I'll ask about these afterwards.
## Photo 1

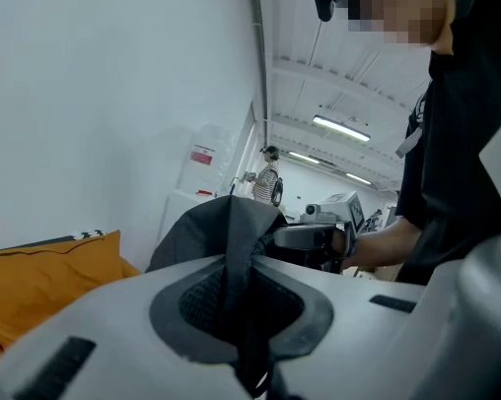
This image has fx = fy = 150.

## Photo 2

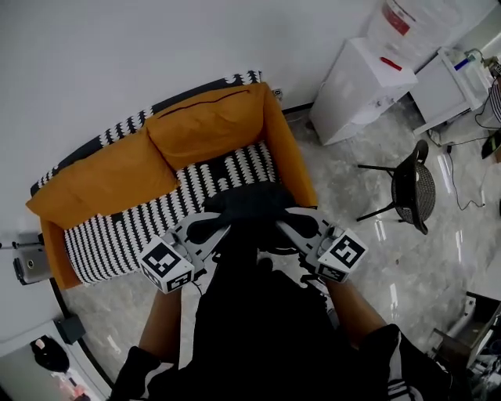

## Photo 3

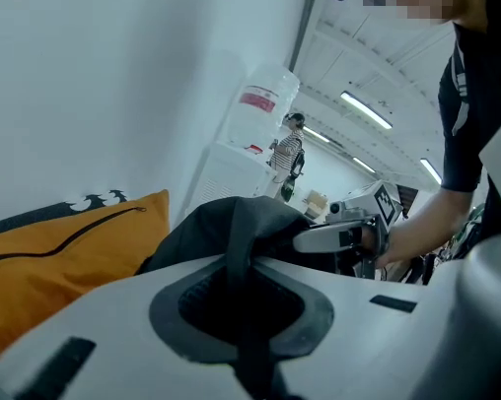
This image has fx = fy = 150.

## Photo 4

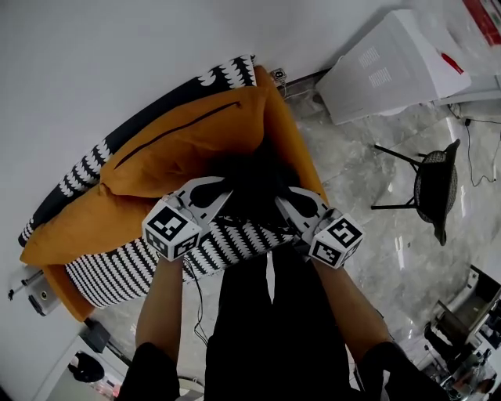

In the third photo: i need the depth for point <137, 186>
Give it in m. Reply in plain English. Close to 0.36 metres.
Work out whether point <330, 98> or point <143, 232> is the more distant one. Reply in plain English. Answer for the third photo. Point <330, 98> is further.
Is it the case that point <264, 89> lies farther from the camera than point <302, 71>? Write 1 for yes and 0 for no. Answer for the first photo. 1
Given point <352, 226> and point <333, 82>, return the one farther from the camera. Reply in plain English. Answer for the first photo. Point <333, 82> is more distant.
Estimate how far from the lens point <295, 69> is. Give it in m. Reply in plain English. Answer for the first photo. About 1.61 metres.
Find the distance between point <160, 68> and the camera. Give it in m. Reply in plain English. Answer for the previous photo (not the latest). Estimated at 0.22 metres.
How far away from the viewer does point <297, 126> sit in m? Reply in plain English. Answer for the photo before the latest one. Its depth is about 1.79 metres.
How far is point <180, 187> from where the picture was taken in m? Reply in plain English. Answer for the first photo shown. The camera is 0.99 metres from point <180, 187>.
